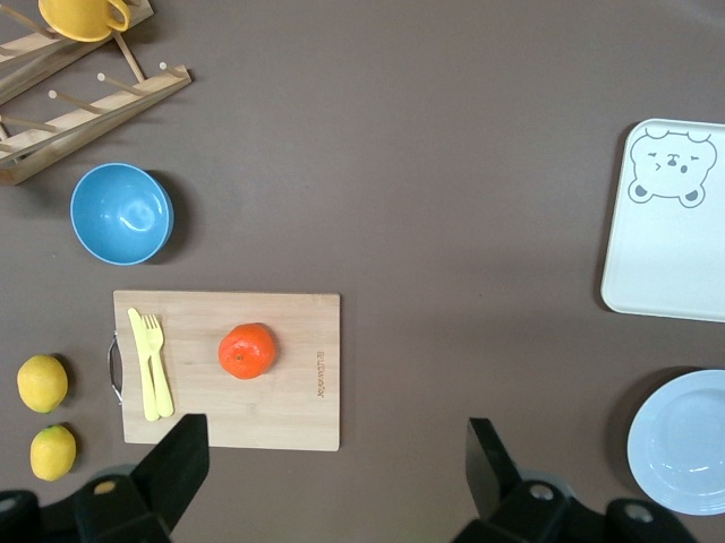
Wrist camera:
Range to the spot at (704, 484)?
approximately 646 mm
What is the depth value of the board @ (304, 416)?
approximately 654 mm
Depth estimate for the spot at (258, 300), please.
approximately 630 mm
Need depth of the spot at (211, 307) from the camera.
approximately 634 mm
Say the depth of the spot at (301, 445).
approximately 660 mm
